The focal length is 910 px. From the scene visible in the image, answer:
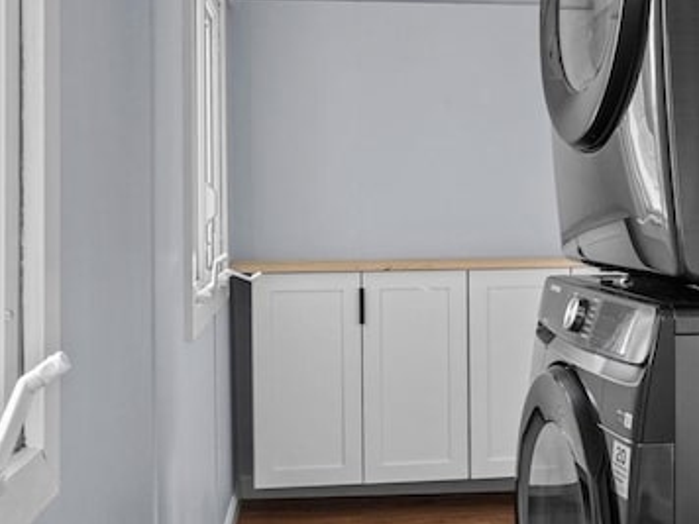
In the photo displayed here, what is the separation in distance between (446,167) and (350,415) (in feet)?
3.85

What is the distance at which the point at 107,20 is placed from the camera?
143 cm

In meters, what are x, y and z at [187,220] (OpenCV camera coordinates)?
(-0.40, -0.10, 2.30)

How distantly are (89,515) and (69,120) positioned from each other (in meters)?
0.54

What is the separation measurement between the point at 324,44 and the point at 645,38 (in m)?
2.98

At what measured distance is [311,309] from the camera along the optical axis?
369 cm

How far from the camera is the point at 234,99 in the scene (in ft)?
13.2

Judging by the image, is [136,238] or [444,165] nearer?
[136,238]

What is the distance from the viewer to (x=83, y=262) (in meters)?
1.28

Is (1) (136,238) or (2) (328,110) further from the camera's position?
(2) (328,110)

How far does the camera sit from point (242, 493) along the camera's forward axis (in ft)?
12.8

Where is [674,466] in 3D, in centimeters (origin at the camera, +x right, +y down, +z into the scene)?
(41, 26, 114)

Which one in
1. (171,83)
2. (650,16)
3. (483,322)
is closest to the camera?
(650,16)

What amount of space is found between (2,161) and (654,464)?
842 mm

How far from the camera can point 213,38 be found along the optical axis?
137 inches

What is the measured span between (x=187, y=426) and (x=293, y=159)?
187 centimetres

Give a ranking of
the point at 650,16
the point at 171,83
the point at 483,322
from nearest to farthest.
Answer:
1. the point at 650,16
2. the point at 171,83
3. the point at 483,322

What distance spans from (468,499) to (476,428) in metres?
0.32

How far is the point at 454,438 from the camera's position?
372cm

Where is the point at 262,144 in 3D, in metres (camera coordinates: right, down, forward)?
(-0.38, -0.52, 4.04)

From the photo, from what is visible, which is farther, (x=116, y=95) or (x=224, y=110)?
(x=224, y=110)

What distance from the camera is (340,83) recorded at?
4.03m

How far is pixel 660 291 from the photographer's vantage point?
130 cm
